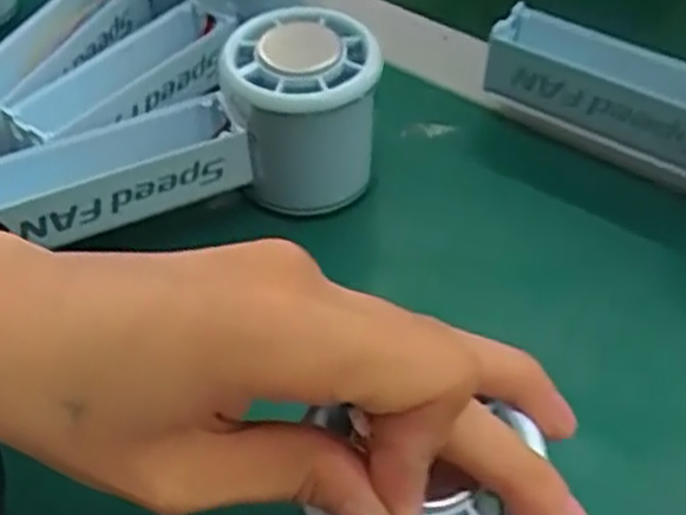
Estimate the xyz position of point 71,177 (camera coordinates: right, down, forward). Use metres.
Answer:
(-0.092, -0.027, 0.281)

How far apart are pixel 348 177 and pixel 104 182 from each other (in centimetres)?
9.0

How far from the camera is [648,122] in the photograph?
0.316 meters

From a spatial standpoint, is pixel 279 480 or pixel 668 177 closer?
pixel 279 480

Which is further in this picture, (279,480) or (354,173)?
(354,173)

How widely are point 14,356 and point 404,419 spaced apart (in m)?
0.083

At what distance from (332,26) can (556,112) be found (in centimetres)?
9.8

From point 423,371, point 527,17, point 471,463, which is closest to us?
point 423,371

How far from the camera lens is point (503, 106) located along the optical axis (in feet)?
1.167

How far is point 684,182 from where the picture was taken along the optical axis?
0.327 metres

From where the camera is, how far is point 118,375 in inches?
6.47

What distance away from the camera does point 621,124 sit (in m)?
0.323

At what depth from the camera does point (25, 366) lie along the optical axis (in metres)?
0.174

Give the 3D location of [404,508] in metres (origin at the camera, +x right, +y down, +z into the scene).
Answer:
(0.012, 0.051, 0.174)

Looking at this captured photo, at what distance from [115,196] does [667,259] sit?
0.652 ft

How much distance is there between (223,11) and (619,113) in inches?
6.36

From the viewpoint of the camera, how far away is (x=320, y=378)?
0.515 feet

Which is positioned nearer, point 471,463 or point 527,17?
point 471,463

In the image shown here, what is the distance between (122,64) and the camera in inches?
13.60

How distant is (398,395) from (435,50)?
0.294 m

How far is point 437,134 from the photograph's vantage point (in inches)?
13.99

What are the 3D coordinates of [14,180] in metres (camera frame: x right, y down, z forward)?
(-0.112, -0.026, 0.283)

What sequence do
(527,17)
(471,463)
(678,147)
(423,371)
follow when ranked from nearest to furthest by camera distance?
(423,371), (471,463), (678,147), (527,17)
